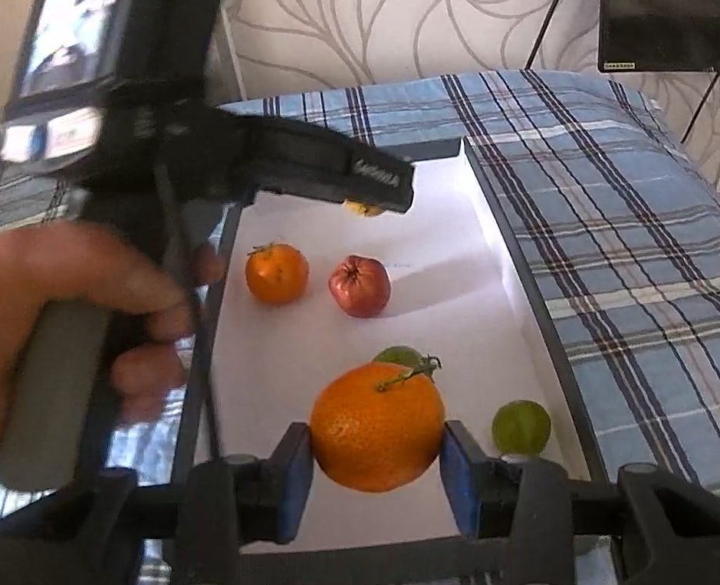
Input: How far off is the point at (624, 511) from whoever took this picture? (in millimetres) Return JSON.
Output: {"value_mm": 77}
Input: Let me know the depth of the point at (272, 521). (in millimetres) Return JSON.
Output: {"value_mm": 90}
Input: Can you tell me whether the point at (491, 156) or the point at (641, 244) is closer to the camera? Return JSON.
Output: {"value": "point at (641, 244)"}
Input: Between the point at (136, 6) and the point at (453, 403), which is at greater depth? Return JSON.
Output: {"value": "point at (453, 403)"}
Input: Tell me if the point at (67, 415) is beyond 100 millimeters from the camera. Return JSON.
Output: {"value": true}
